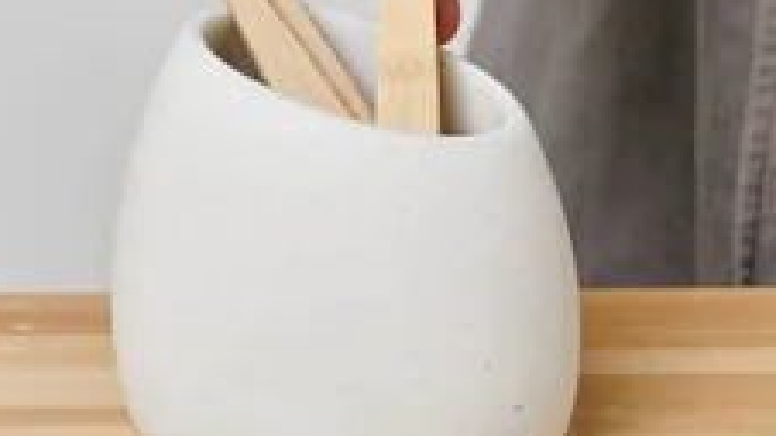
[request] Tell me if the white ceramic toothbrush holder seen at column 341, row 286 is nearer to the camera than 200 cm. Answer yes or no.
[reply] yes
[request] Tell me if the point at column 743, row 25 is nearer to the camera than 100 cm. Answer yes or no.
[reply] no
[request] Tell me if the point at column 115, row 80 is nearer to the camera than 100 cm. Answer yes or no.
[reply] no
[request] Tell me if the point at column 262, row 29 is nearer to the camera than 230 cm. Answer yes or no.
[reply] yes
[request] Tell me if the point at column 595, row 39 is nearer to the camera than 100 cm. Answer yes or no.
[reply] no
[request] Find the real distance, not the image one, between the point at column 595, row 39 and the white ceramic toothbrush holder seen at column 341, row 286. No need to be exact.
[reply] 39 cm
